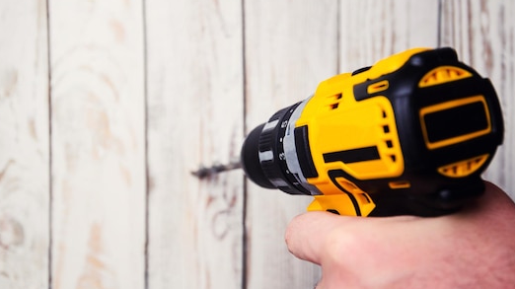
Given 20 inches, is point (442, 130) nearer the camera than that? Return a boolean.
True
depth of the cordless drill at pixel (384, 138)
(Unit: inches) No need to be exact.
8 inches
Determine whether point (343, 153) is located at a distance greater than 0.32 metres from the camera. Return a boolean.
False
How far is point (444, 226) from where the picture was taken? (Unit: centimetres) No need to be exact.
23 centimetres
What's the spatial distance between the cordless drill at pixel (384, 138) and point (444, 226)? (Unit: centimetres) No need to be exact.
5 centimetres
